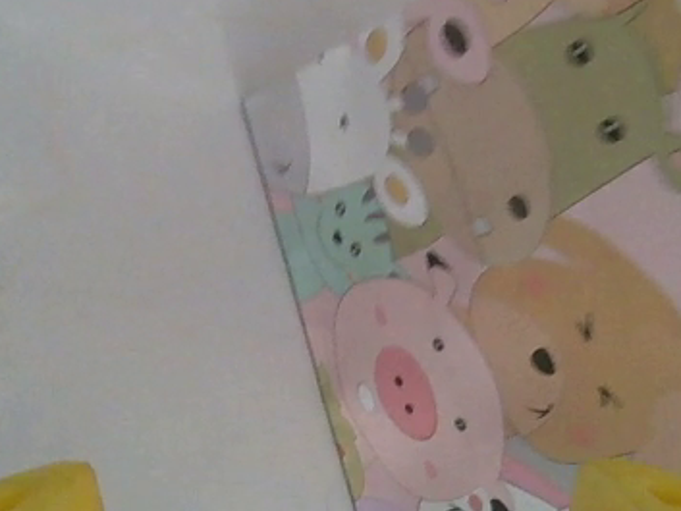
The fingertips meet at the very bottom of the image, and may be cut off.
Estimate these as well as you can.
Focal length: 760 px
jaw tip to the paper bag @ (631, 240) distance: 101 millimeters.
